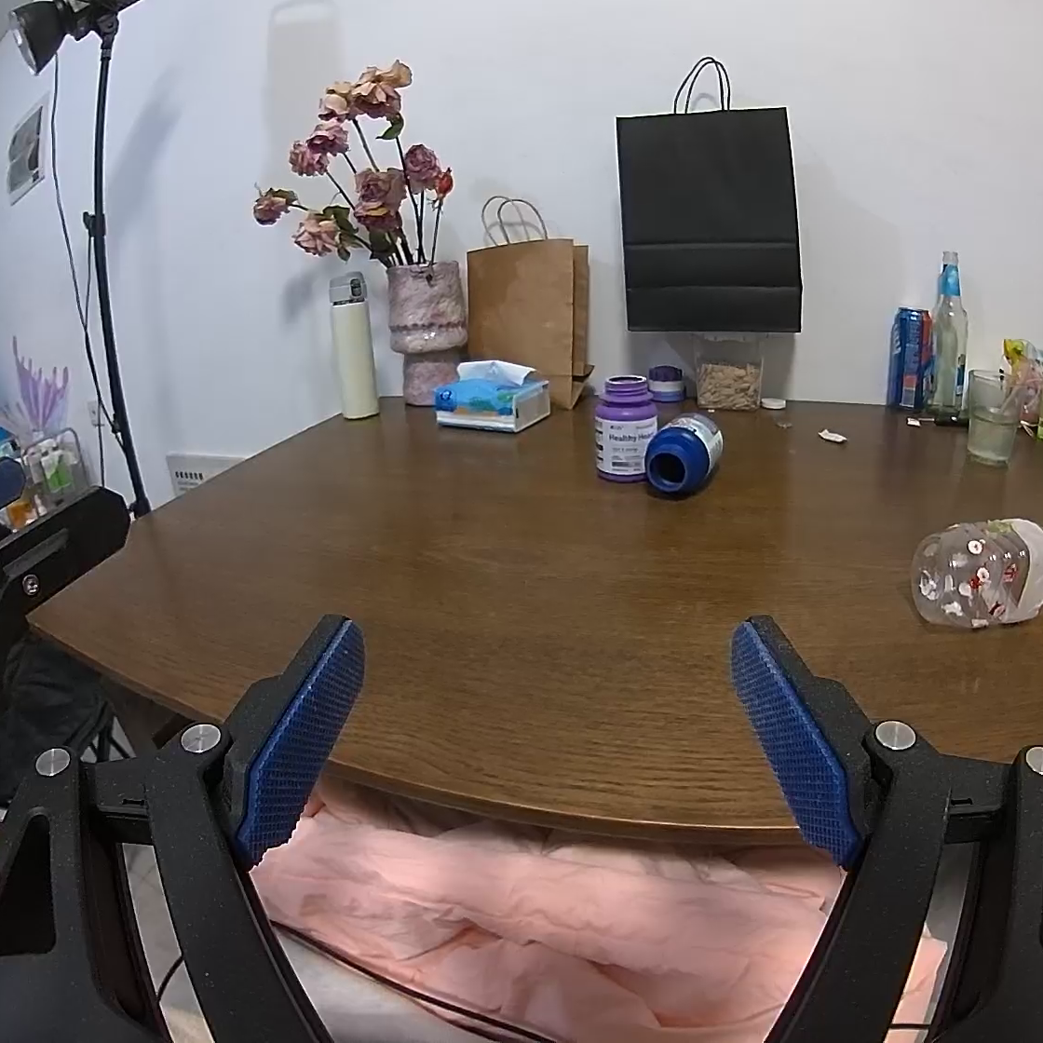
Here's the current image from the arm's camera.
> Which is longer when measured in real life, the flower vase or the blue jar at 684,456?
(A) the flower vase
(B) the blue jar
(A)
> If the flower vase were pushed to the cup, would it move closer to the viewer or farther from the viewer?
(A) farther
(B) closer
(B)
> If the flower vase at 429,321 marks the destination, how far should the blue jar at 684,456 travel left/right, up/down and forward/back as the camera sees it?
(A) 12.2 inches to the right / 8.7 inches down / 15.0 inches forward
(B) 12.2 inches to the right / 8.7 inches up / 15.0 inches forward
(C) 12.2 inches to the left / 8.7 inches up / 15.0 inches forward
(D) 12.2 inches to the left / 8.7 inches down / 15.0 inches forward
(C)
